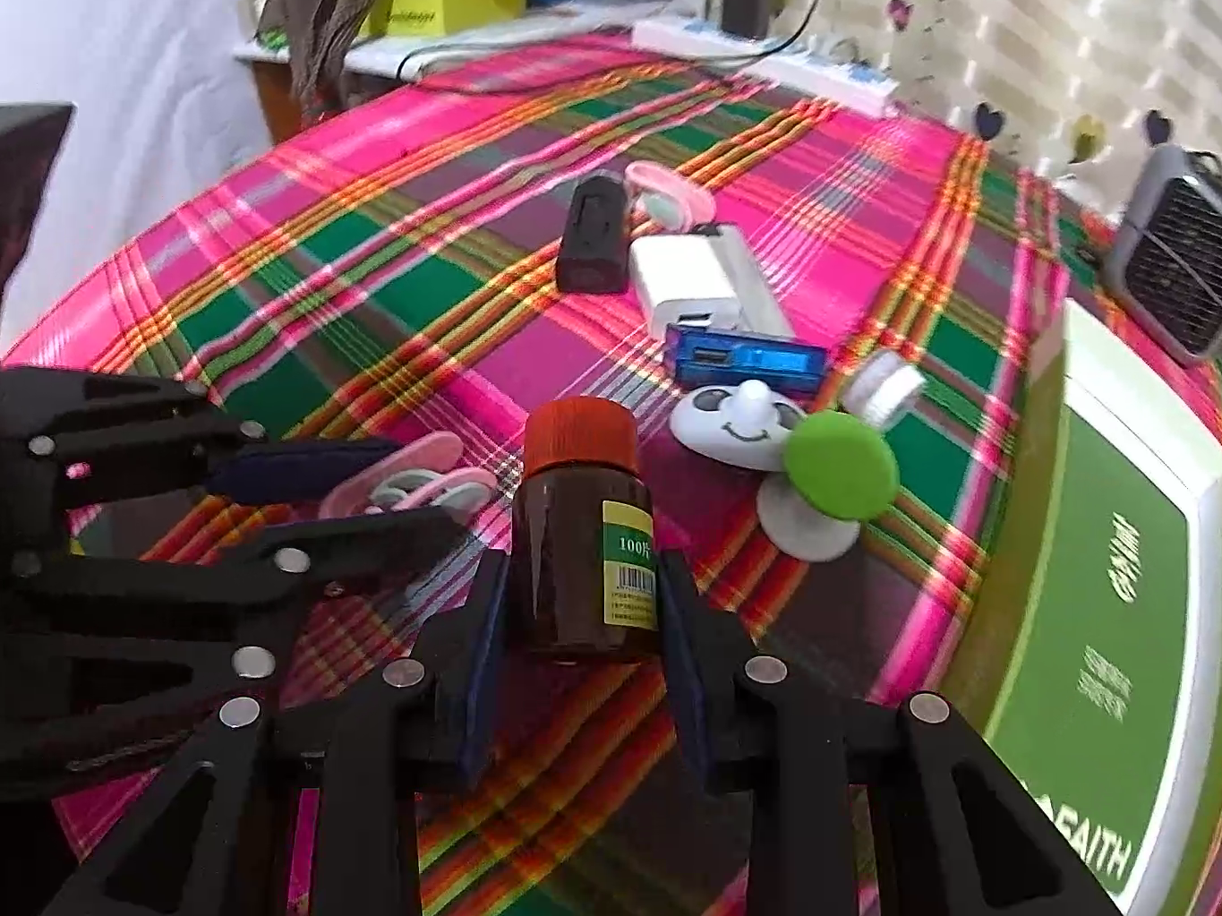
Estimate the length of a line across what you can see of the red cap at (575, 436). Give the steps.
Physical size: about 2.5 cm
Edge pixels: (525, 437), (636, 435)
Size in the image = sqrt((636 - 525)^2 + (437 - 435)^2) = 111 px
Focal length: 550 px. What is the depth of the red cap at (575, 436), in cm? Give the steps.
Distance from the camera = focal length * physical size / size in the image = 550 * 2.5 / 111 = 12.4 cm
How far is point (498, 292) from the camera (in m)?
0.216
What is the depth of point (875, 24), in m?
0.486
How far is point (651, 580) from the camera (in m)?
0.105
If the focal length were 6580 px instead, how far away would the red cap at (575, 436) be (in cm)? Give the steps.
Distance from the camera = focal length * physical size / size in the image = 6580 * 2.5 / 111 = 148.2 cm
